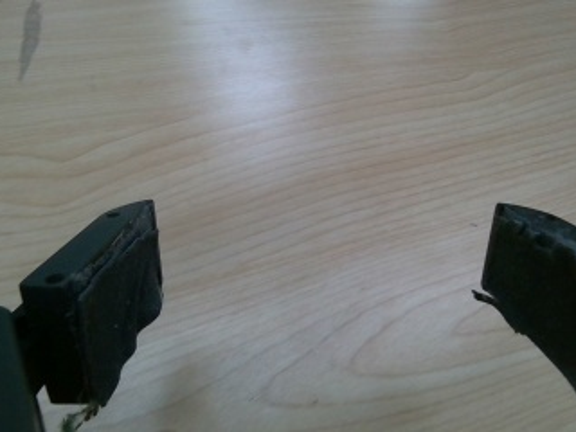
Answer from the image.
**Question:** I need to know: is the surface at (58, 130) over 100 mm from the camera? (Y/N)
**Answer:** Y

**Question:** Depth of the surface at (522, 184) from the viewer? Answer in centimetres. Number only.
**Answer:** 17.7

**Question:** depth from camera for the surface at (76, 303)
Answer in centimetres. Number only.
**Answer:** 6.2

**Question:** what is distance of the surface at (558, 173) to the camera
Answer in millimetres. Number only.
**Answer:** 183

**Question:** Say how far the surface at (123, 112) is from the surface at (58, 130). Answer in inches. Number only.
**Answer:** 1.2

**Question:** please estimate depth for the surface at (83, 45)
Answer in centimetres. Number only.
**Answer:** 22.0

